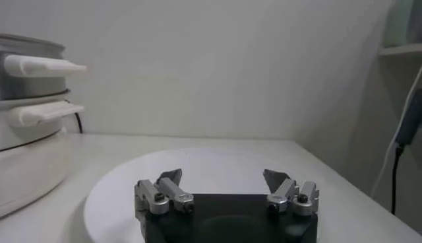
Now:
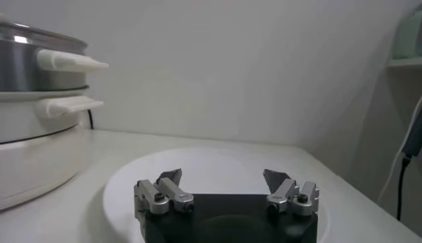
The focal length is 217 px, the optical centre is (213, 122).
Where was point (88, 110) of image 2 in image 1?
[76, 114]
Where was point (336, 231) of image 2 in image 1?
[328, 229]
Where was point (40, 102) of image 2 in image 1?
[12, 111]
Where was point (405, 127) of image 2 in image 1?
[399, 116]
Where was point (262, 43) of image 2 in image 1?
[250, 37]
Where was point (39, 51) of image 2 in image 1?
[6, 57]
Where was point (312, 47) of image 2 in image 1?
[302, 38]
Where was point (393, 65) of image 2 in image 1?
[384, 54]
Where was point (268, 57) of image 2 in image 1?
[257, 51]
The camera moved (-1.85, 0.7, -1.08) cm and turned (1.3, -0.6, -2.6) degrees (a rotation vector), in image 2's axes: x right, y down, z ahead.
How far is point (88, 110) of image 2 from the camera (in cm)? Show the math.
In image 1: (76, 114)
Lens distortion: small
With the camera's turn undone = (76, 114) rotated by (-1.3, 0.6, 2.6) degrees = (80, 113)
Parallax in x = 80 - 88 = -8 px, too small to triangulate
Depth by eye: about 61.8 cm
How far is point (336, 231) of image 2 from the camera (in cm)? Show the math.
In image 1: (328, 229)
Lens distortion: small
With the camera's turn undone = (328, 229) rotated by (-1.3, 0.6, 2.6) degrees = (327, 241)
Parallax in y = 241 - 231 = 10 px
Pixels from centre = 241 - 122 = 119 px
Depth = (focal length * move down - pixels from centre * move ahead) / parallax = (217 * 0.7 - 119 * (-1.08)) / 10 = (151.9 - (-128.52)) / 10 = 280.42 / 10 = 28.0 cm
